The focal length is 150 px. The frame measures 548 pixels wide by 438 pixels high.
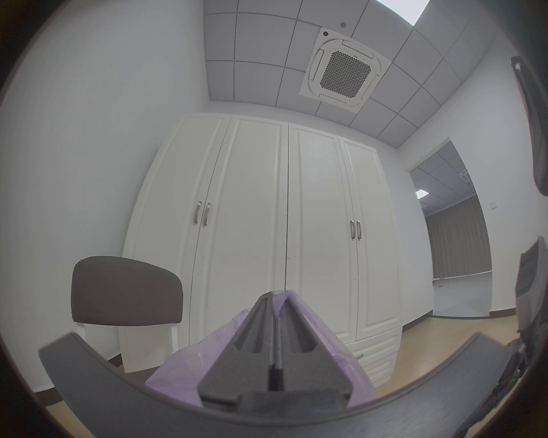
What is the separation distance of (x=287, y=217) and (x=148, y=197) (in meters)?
0.722

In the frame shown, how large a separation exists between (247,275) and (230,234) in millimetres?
191

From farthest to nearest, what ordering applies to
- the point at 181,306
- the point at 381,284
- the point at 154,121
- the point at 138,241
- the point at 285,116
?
1. the point at 285,116
2. the point at 154,121
3. the point at 381,284
4. the point at 138,241
5. the point at 181,306

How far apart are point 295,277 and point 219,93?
2.400 m

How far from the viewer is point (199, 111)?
1.459 m

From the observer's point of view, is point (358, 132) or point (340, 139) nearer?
point (340, 139)

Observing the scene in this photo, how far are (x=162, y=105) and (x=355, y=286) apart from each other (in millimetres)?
1758

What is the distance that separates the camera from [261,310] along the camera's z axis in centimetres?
7.1

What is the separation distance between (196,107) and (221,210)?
1.603 metres

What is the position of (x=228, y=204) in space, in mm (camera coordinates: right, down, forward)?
(-214, -74, 679)

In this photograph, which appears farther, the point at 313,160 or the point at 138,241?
the point at 313,160

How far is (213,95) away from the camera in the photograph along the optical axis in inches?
63.61

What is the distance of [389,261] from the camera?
2.430 feet

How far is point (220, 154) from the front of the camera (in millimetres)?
757

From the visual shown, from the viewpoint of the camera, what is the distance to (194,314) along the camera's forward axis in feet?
1.654

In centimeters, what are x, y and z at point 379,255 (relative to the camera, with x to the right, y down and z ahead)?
(61.9, 21.3, 74.1)

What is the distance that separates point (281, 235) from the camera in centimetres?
67.8

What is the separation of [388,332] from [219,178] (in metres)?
1.293

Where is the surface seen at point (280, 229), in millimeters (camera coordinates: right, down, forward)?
(28, 44, 685)

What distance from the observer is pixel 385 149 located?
2.099 meters

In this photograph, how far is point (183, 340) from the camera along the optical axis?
0.455 metres

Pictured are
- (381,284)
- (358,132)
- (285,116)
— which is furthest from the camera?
(358,132)

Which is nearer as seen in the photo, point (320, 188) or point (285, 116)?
point (320, 188)
